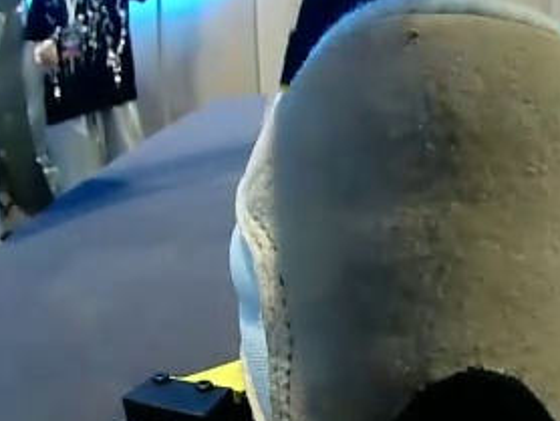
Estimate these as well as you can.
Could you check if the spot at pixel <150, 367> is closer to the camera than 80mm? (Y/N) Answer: N.
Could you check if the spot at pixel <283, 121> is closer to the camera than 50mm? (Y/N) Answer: N.
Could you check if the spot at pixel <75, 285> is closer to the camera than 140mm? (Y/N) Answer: N.
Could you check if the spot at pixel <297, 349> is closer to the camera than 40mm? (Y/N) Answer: N.
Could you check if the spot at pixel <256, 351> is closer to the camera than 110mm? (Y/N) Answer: Y.
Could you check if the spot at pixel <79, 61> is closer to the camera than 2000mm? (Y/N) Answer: Y.
